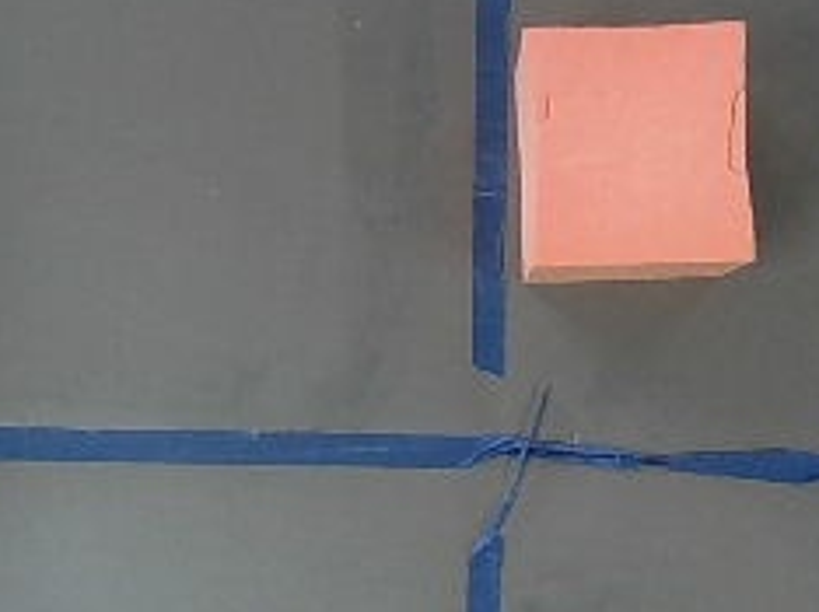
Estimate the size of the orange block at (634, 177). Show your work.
Actual span ≈ 6.5 cm
Edges: (629, 28), (639, 277)
Span in the image = √((639 − 629)² + (277 − 28)²) = 249 px
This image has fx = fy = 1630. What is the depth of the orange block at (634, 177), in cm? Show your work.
Distance = focal length × actual span / span in the image = 1630 × 6.5 / 249 = 42.6 cm
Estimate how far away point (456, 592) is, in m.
0.490
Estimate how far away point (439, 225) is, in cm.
48.3
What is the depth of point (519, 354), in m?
0.486
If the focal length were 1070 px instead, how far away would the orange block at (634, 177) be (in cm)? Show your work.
Distance = focal length × actual span / span in the image = 1070 × 6.5 / 249 = 27.9 cm
